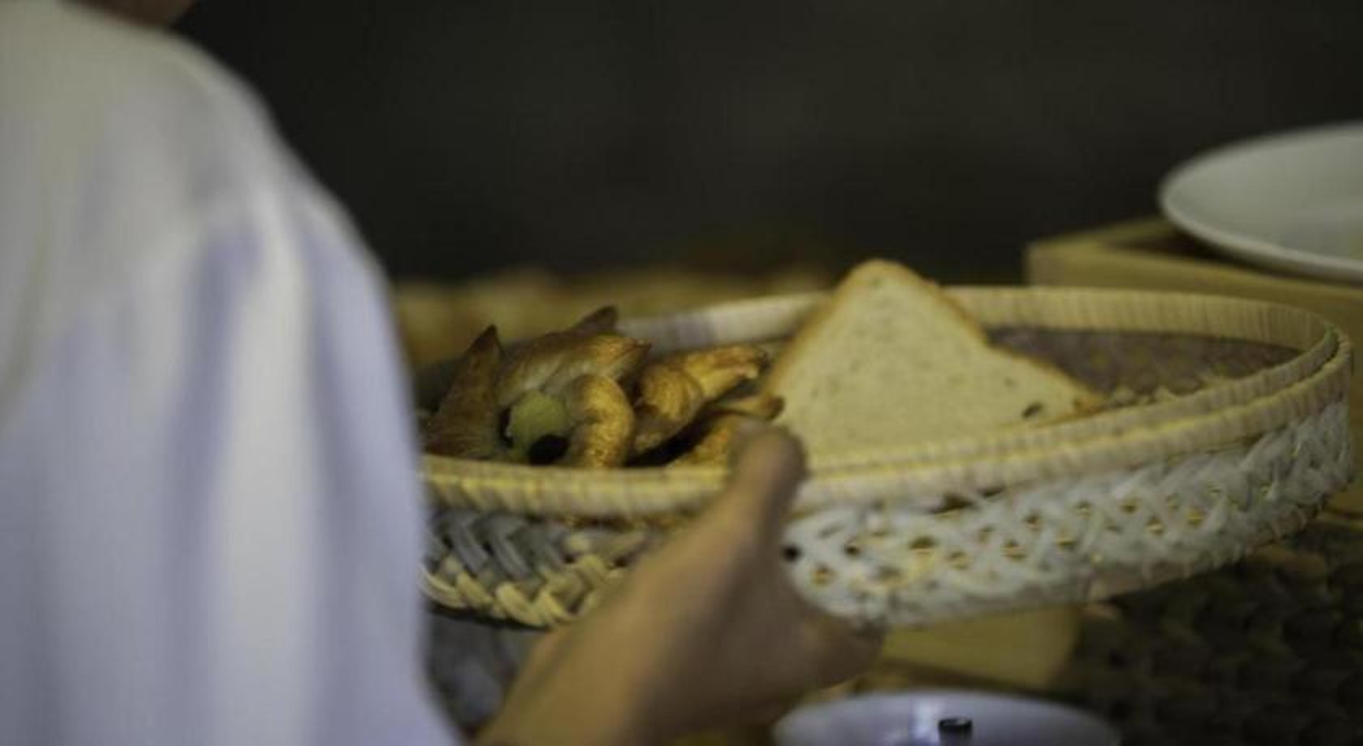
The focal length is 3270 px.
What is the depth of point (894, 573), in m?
1.262
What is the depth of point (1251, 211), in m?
1.783
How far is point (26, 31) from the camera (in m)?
1.042
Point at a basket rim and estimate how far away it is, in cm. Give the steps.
Location: (961, 456)
Endpoints: (429, 488), (1350, 352)
Size in the image = √((1350 - 429)² + (488 - 352)²) = 931 px
Physical size ≈ 36.0 cm
Distance = focal length × physical size / size in the image = 3270 × 36.0 / 931 = 126.4 cm
